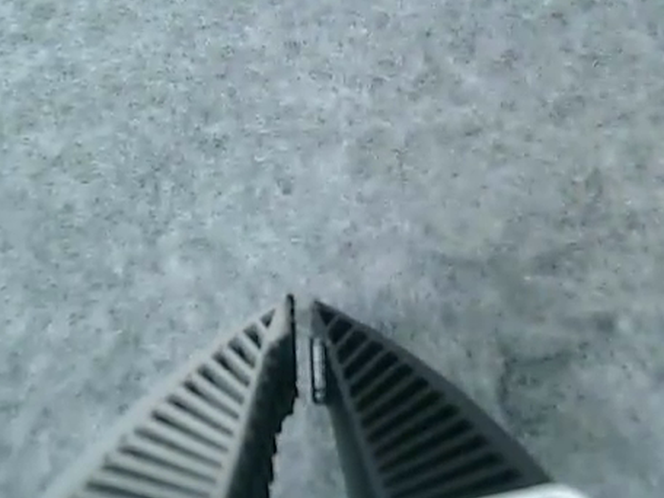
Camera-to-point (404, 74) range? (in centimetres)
21 cm.
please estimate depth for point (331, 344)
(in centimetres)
12 cm.
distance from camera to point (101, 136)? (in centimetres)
19 cm.
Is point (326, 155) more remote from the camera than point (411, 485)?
Yes.
